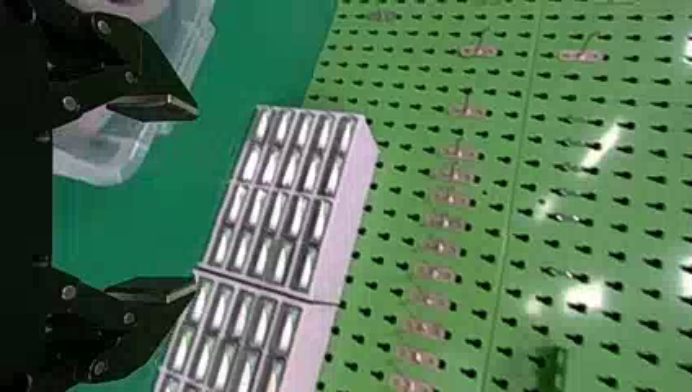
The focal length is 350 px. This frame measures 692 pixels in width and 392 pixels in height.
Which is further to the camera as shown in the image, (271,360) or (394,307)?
(394,307)

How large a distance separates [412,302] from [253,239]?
0.306 m

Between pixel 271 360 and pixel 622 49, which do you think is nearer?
pixel 271 360

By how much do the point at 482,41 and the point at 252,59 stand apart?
1.639 feet

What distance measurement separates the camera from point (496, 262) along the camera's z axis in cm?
62.8

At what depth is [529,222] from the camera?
63.4 centimetres

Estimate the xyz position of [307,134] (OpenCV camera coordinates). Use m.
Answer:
(-0.072, -0.116, 0.636)

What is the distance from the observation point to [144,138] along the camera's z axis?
326 mm

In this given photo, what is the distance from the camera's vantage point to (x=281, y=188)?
0.618 metres

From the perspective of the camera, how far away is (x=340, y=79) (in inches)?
33.52

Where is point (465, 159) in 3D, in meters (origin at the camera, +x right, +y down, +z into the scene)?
(0.236, -0.080, 0.703)

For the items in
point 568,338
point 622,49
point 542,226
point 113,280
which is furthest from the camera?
point 622,49

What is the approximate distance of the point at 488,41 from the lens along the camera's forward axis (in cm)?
77.3

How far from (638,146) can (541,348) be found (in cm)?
40.0

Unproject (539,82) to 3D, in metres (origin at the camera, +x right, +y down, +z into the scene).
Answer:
(0.390, -0.238, 0.711)

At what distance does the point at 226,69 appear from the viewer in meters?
0.600

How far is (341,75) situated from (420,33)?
209 mm

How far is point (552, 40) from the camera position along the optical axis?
733 mm

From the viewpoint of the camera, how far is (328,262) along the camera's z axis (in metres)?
0.598

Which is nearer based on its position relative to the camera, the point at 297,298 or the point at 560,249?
the point at 297,298

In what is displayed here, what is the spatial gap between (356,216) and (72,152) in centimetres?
46.5

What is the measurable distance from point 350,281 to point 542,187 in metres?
0.404

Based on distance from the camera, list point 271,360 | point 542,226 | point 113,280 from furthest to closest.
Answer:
1. point 542,226
2. point 271,360
3. point 113,280
